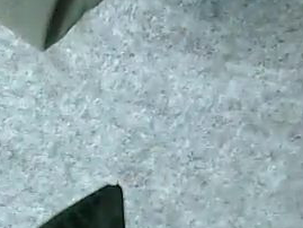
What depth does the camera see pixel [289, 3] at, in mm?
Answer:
174 mm
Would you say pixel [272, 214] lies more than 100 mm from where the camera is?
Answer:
yes
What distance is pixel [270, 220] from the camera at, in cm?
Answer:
21.9 cm
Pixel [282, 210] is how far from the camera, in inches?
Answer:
8.5 in
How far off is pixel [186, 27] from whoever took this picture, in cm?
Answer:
17.7 cm
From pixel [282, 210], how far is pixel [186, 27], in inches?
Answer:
3.6 in
